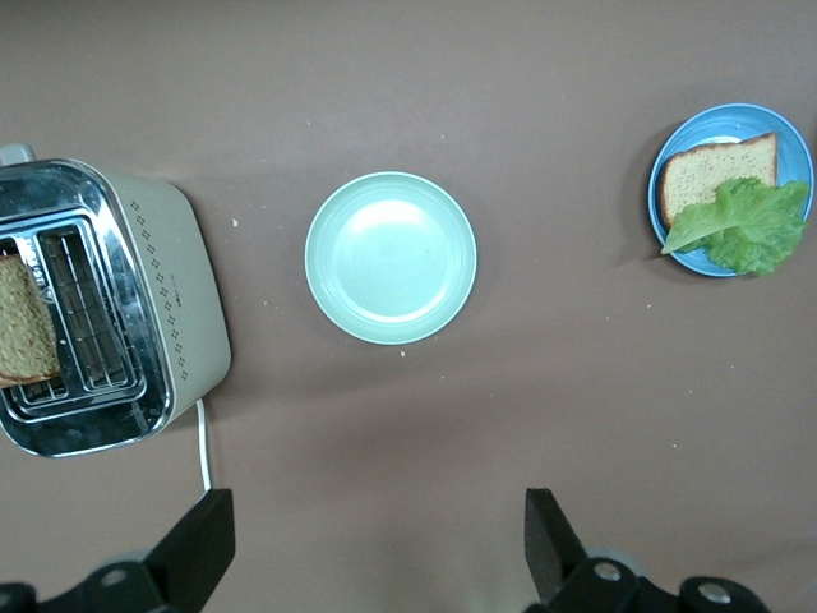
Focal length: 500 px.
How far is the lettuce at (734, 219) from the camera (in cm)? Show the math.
Physical size ≈ 10.4 cm
Edge pixels: (731, 269), (738, 180)
Apparent size = sqrt((738 - 731)^2 + (269 - 180)^2) = 89 px
Depth = focal length * physical size / apparent size = 500 * 10.4 / 89 = 58.4 cm
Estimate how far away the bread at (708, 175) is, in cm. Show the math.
Physical size ≈ 14.5 cm
Edge pixels: (659, 195), (776, 149)
Apparent size = sqrt((776 - 659)^2 + (195 - 149)^2) = 126 px
Depth = focal length * physical size / apparent size = 500 * 14.5 / 126 = 57.5 cm
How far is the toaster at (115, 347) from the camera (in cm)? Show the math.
Physical size ≈ 23.9 cm
Edge pixels: (115, 171), (115, 446)
Apparent size = 446 - 171 = 275 px
Depth = focal length * physical size / apparent size = 500 * 23.9 / 275 = 43.5 cm
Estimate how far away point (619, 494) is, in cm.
65.4
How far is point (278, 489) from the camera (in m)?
0.64
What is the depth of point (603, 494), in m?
0.65
